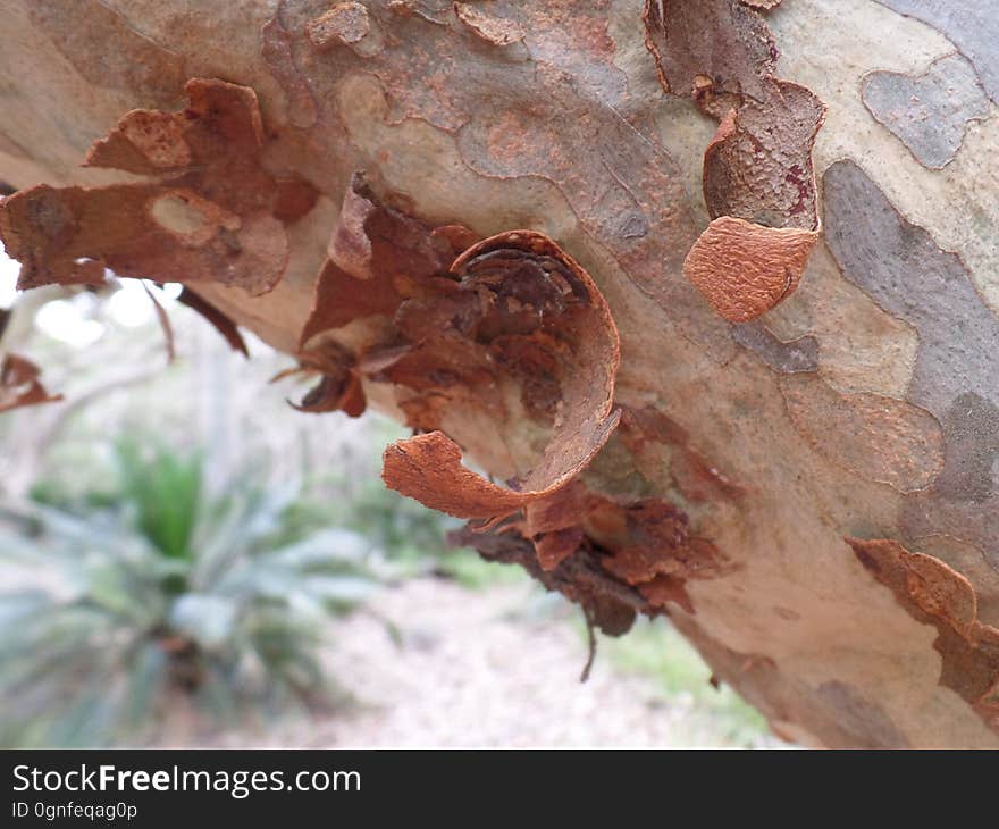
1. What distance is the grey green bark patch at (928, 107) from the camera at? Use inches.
Somewhere near 11.6 inches.
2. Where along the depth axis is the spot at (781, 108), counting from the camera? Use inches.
The spot at (781, 108) sits about 11.3 inches away.
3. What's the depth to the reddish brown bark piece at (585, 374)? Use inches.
I'd say 12.0 inches.
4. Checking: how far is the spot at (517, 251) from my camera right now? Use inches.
It's about 11.7 inches away.
